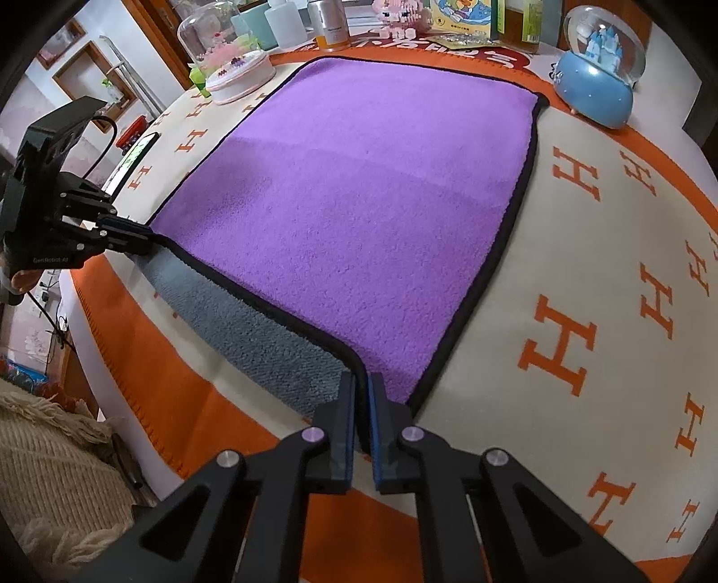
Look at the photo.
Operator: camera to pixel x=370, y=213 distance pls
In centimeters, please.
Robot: Looks like 16.4cm.
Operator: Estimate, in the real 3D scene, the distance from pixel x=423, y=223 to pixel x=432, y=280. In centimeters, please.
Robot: It's about 3.7cm.
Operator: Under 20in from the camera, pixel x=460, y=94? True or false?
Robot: true
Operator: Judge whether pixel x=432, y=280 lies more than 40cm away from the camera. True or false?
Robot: false
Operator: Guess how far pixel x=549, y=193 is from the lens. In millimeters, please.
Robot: That's 150mm.
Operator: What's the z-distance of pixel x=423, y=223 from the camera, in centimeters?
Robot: About 15.5cm.
